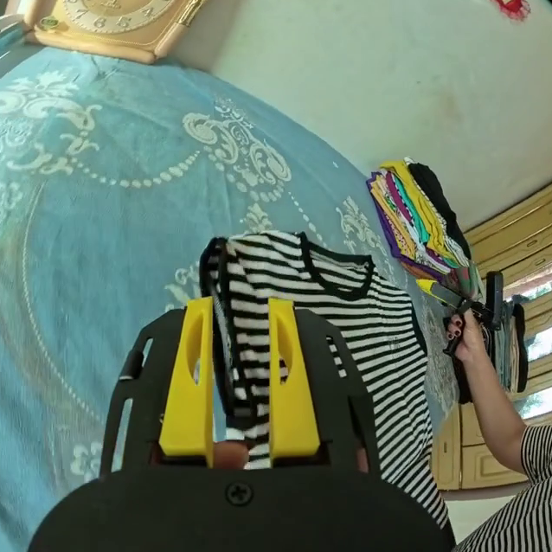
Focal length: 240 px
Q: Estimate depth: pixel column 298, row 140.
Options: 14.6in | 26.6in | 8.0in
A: 26.6in
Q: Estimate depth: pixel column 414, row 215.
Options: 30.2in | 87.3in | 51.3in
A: 30.2in
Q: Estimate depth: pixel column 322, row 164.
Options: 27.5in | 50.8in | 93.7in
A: 27.5in
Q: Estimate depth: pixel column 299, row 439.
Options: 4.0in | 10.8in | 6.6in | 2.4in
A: 2.4in
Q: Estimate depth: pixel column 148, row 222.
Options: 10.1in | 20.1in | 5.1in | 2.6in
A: 10.1in
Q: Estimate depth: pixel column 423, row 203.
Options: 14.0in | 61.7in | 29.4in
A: 29.4in
